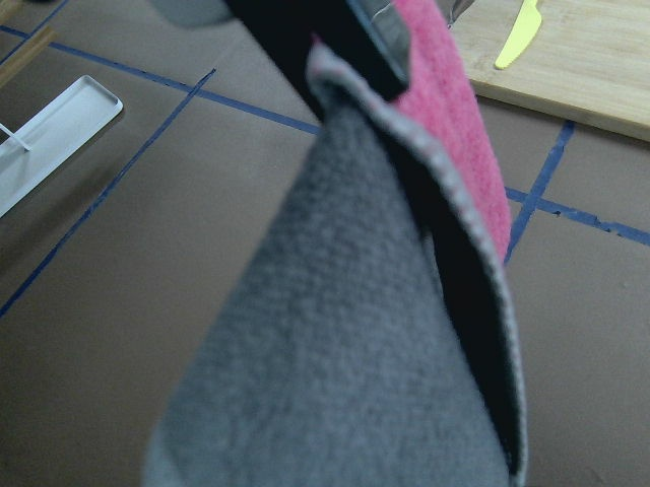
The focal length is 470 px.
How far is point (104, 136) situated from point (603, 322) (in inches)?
21.68

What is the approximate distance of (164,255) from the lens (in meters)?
0.449

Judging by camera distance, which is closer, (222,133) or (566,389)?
(566,389)

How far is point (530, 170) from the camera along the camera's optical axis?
383mm

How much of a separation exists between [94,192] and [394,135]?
0.509 meters

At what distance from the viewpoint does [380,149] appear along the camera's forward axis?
0.304ft

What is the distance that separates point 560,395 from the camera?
300mm

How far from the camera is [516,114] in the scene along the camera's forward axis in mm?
416

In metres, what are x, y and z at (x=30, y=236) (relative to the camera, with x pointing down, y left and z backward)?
(-0.006, 0.325, -0.516)

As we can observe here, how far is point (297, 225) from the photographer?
90mm

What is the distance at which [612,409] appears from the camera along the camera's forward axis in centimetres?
28.8

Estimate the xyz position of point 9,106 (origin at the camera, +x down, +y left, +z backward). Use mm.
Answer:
(-193, 450, -664)

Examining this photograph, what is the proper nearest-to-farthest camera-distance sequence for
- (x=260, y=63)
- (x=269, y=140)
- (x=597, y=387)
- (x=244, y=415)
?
(x=244, y=415) → (x=597, y=387) → (x=269, y=140) → (x=260, y=63)

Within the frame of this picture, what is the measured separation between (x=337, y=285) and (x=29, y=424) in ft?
1.399

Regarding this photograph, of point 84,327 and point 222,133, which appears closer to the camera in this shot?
point 84,327

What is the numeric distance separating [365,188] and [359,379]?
0.123ft

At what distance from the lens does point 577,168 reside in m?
0.373

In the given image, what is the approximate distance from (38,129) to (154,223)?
279 mm

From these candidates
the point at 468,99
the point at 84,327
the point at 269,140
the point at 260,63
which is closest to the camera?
the point at 468,99

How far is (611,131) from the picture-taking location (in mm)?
378

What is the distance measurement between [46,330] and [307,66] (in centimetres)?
45.5

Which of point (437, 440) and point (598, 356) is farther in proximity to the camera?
point (598, 356)

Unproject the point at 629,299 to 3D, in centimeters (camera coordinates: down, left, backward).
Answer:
(3.9, -20.4, -31.6)
